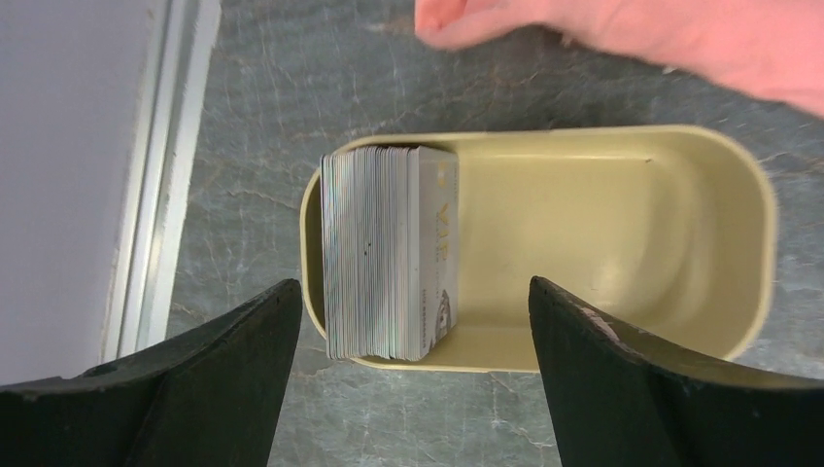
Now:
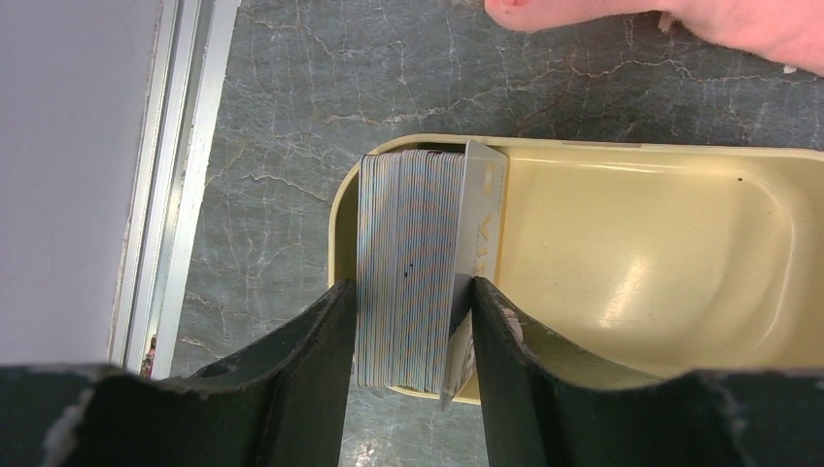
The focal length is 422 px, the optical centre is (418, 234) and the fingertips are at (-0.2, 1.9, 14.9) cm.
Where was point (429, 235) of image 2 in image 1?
[383, 217]
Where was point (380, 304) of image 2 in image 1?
[345, 282]
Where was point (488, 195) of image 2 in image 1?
[442, 188]
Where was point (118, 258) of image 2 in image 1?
[107, 283]
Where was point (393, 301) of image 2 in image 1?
[355, 278]
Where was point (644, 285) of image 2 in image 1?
[582, 259]
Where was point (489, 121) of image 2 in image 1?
[431, 127]
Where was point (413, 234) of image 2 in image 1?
[370, 217]
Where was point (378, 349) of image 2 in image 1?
[346, 325]
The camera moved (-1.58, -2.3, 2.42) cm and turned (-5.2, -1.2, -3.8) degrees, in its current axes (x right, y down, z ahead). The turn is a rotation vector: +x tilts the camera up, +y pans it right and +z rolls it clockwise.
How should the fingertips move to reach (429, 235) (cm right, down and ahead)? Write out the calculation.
In image 1: (383, 217)
Lens distortion: small
With the camera's turn undone = (383, 217) rotated by (5.2, 1.2, 3.8) degrees = (394, 176)
Shift in y = 176 - 235 = -59 px
Pixels from centre = 176 - 234 = -58 px
Depth = (focal length · move down - pixels from centre · move ahead) / shift = (422 · (-2.3) - (-58) · 2.42) / (-59) = (-970.6 - (-140.36)) / (-59) = -830.24 / (-59) = 14.1 cm
Right of the camera = (x - centre x) · depth / focal length = (429 - 418) · 14.1 / 422 = 0.4 cm
Down from the camera = (y - centre y) · depth / focal length = (235 - 234) · 14.1 / 422 = 0.0 cm
From the fingertips = (right, down, depth) - fingertips = (0.4, 0.0, 14.1) - (-0.2, 1.9, 14.9) = (0.6, -1.9, -0.8) cm
Between the fingers? maybe
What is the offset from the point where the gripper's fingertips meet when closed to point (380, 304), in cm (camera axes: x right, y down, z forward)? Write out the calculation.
In image 1: (345, 282)
Lens distortion: small
With the camera's turn undone = (345, 282) rotated by (5.2, 1.2, 3.8) degrees = (353, 239)
Shift in y = 239 - 304 = -65 px
Pixels from centre = 239 - 234 = 5 px
Depth = (focal length · move down - pixels from centre · move ahead) / shift = (422 · (-2.3) - 5 · 2.42) / (-65) = (-970.6 - 12.1) / (-65) = -982.7 / (-65) = 15.1 cm
Right of the camera = (x - centre x) · depth / focal length = (380 - 418) · 15.1 / 422 = -1.4 cm
Down from the camera = (y - centre y) · depth / focal length = (304 - 234) · 15.1 / 422 = 2.5 cm
From the fingertips = (right, down, depth) - fingertips = (-1.4, 2.5, 15.1) - (-0.2, 1.9, 14.9) = (-1.2, 0.6, 0.2) cm
Between the fingers? yes
